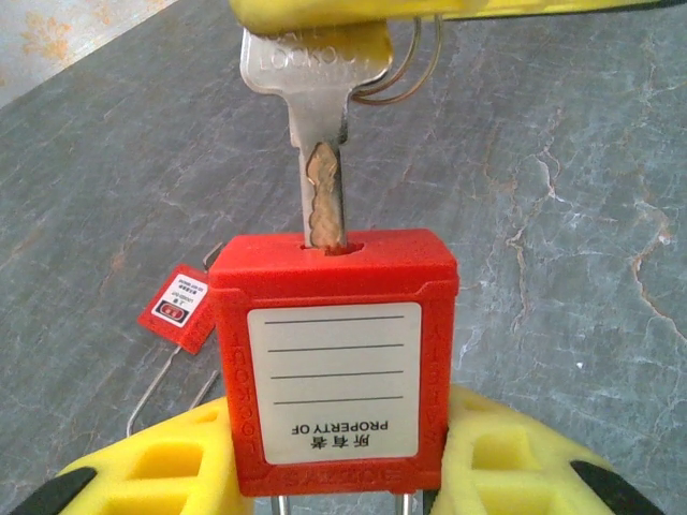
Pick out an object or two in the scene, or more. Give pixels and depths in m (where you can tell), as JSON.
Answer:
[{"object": "wire key ring", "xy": [414, 59]}, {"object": "red padlock", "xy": [334, 364], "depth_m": 0.067}]

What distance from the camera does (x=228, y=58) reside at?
1.492 feet

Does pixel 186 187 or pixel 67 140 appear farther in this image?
pixel 67 140

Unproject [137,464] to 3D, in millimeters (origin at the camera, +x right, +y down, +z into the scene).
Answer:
(-30, 31, 63)

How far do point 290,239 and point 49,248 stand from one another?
0.343m

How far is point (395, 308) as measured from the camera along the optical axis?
0.212ft

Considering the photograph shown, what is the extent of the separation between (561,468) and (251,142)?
0.346 meters

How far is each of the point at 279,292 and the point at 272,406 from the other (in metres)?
0.020

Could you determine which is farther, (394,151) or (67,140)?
(67,140)

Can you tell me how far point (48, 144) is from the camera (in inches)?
16.73

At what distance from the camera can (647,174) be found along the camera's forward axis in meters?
0.268

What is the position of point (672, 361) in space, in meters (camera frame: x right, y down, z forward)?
(0.163, 0.050, 0.204)

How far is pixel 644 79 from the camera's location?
0.316 m

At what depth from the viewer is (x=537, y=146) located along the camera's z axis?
11.76 inches

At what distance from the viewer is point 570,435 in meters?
0.195

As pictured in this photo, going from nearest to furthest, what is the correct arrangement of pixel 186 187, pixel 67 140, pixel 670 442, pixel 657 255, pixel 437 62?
1. pixel 670 442
2. pixel 657 255
3. pixel 186 187
4. pixel 437 62
5. pixel 67 140

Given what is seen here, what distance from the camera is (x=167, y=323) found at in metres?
0.249

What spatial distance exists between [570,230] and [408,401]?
0.231 m
